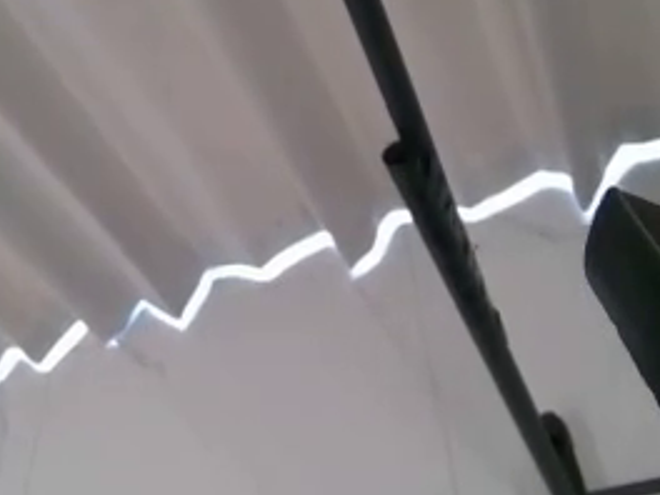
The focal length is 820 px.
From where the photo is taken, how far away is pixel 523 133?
1.38 meters

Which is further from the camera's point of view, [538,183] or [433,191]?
[538,183]

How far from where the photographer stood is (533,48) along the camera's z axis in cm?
124.1

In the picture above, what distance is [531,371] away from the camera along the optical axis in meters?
1.24

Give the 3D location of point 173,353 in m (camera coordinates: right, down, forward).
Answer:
(-0.298, 0.201, 1.508)

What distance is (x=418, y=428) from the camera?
124.2 centimetres

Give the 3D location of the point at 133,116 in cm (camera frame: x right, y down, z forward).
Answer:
(-31.0, -20.6, 124.0)

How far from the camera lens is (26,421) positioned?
1.53 meters

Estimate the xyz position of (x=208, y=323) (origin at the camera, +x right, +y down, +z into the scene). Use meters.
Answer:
(-0.234, 0.145, 1.528)

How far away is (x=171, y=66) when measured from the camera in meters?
1.18

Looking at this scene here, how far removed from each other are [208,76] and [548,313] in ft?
2.07

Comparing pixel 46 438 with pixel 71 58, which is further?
pixel 46 438

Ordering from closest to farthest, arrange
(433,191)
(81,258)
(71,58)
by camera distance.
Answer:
(433,191) < (71,58) < (81,258)

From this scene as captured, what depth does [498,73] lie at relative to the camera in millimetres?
1284

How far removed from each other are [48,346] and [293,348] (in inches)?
21.07

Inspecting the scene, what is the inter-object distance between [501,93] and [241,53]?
16.40 inches

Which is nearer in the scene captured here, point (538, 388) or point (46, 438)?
point (538, 388)

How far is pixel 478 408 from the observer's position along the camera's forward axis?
48.49 inches

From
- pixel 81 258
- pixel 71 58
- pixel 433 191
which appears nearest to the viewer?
pixel 433 191

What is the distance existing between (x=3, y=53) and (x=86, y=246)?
0.40 metres

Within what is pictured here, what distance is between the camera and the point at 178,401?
56.41 inches

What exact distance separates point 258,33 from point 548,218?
584 mm

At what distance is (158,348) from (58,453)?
0.878 ft
